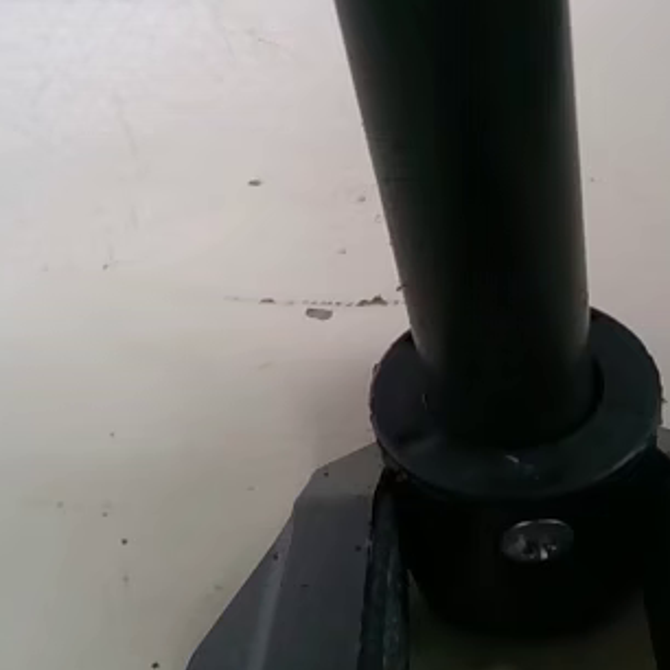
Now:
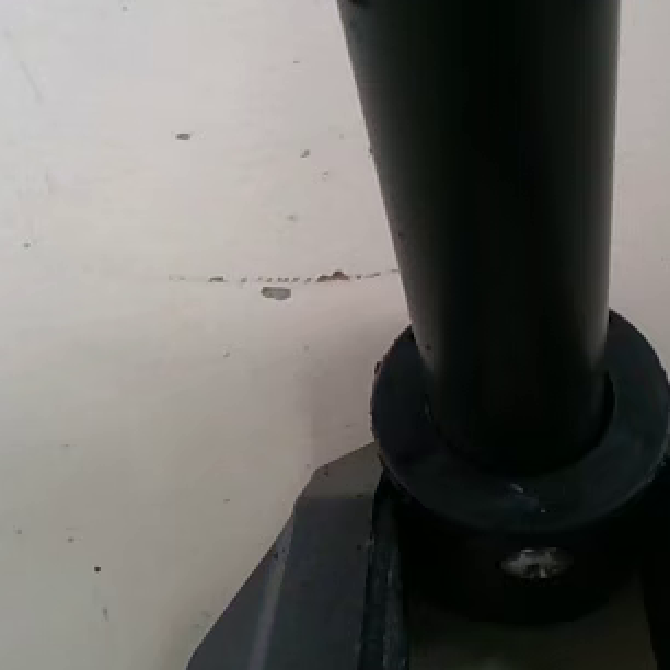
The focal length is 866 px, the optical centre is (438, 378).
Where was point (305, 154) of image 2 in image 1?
[361, 200]
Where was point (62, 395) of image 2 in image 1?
[115, 391]
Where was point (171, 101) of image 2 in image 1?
[248, 155]
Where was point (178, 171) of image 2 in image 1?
[246, 211]
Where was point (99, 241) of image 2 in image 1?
[168, 266]
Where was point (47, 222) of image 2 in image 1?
[125, 249]
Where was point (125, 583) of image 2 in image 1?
[146, 554]
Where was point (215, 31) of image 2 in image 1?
[295, 100]
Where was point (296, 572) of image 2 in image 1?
on the gripper
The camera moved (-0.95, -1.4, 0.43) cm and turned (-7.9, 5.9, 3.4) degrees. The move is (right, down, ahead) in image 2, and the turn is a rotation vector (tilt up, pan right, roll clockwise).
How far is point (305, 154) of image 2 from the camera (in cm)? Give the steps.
In image 1: (361, 200)
Lens distortion: small
With the camera's turn undone = (361, 200) rotated by (7.9, -5.9, -3.4) degrees = (250, 75)
Parallax in y = 75 − 154 = -79 px
Pixels from centre = 75 − 378 = -303 px
Depth = (focal length × move down − pixels from centre × move ahead) ÷ parallax = (866 × (-1.4) − (-303) × 0.43) ÷ (-79) = (-1212.4 − (-130.29)) ÷ (-79) = -1082.11 ÷ (-79) = 13.7 cm
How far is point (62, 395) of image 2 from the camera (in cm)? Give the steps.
In image 1: (115, 391)
Lens distortion: small
With the camera's turn undone = (115, 391) rotated by (7.9, -5.9, -3.4) degrees = (4, 292)
Parallax in y = 292 − 395 = -103 px
Pixels from centre = 292 − 378 = -86 px
Depth = (focal length × move down − pixels from centre × move ahead) ÷ parallax = (866 × (-1.4) − (-86) × 0.43) ÷ (-103) = (-1212.4 − (-36.98)) ÷ (-103) = -1175.42 ÷ (-103) = 11.4 cm
